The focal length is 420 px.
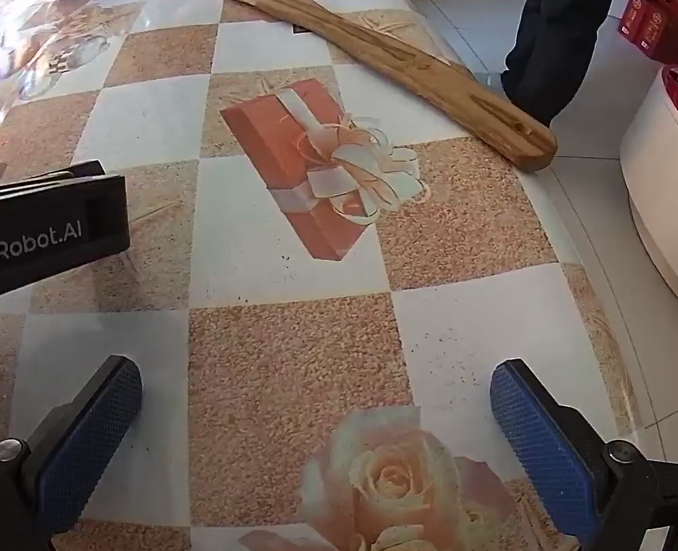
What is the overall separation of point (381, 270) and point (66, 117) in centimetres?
17.2

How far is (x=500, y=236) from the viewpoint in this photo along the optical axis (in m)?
0.142

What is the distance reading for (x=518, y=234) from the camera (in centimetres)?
14.2

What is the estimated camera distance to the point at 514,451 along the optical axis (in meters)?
0.104

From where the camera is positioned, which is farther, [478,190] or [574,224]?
[574,224]

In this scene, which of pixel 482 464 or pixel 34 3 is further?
pixel 34 3

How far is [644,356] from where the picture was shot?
2.382ft

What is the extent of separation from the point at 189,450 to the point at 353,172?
0.112 metres

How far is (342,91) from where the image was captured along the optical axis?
184 mm

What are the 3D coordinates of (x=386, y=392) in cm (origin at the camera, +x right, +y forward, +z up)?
(1.4, 11.5, -3.3)

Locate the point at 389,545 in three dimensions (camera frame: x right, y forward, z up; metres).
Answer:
(0.014, 0.091, -0.069)

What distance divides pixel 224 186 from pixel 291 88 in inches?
2.69

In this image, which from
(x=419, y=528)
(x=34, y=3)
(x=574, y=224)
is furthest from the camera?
(x=574, y=224)

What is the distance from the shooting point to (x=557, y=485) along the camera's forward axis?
0.072 meters

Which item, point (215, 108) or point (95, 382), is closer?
point (95, 382)

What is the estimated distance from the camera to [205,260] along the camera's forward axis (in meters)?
0.133

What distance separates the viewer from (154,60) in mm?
196

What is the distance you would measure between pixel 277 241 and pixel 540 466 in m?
0.104

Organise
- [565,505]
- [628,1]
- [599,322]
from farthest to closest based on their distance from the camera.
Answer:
[628,1] → [599,322] → [565,505]

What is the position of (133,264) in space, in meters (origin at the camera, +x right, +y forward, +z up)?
(-0.069, 0.130, 0.003)

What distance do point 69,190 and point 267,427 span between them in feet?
0.261

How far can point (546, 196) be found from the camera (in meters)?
0.152

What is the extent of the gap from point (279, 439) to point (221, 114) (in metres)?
0.137
